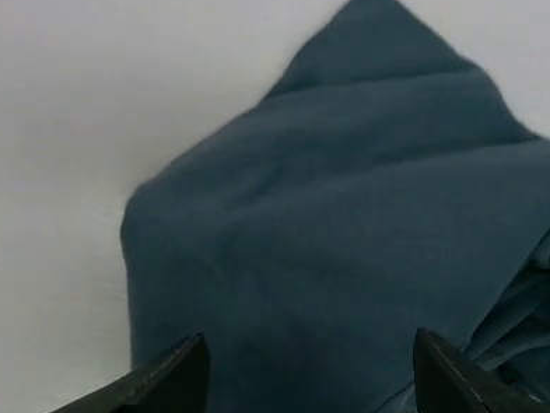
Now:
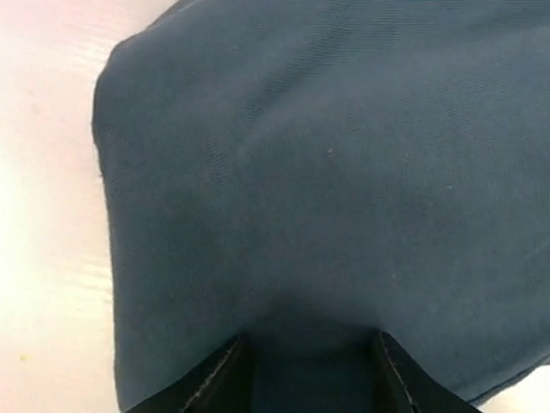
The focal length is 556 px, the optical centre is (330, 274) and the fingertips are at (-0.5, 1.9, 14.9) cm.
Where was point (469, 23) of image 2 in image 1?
[361, 162]
